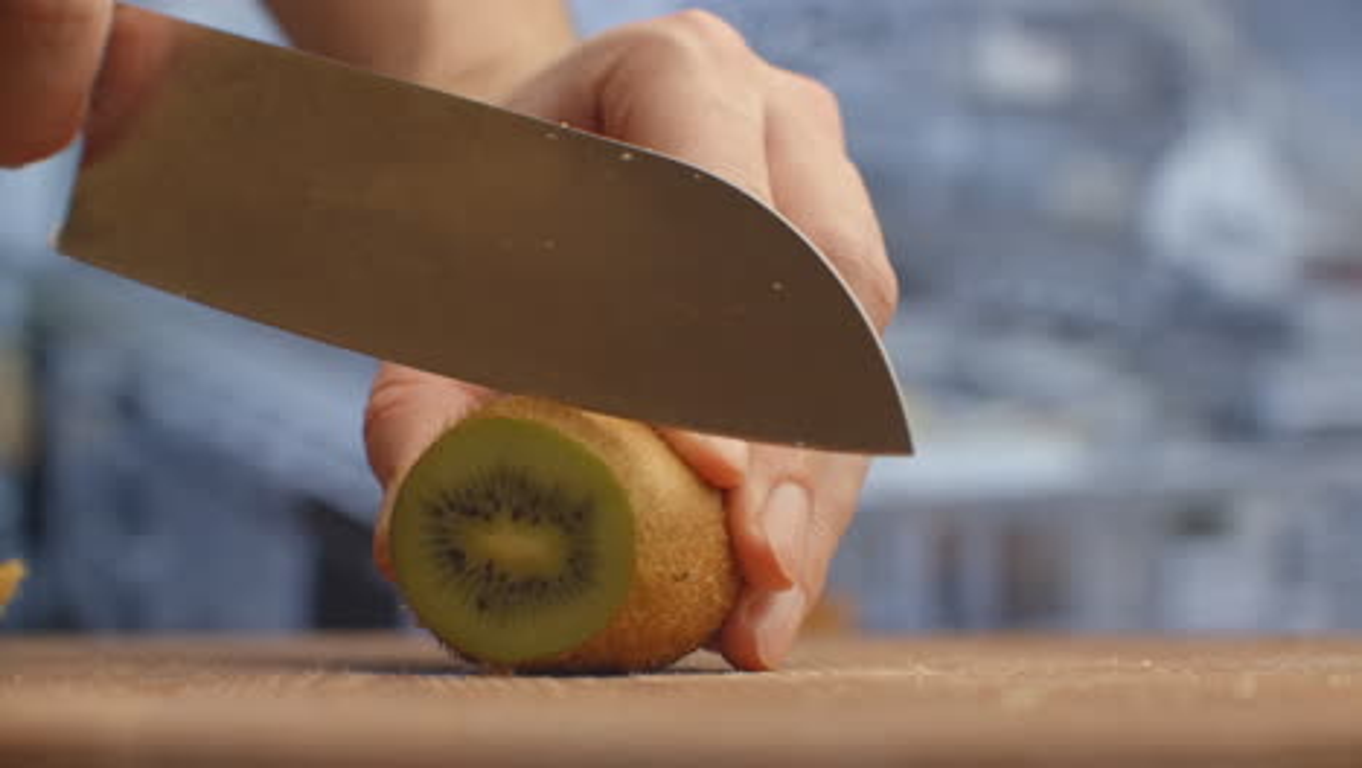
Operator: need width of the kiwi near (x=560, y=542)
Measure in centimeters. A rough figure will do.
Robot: 5 centimeters.
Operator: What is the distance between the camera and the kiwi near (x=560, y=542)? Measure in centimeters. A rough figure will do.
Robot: 43 centimeters.
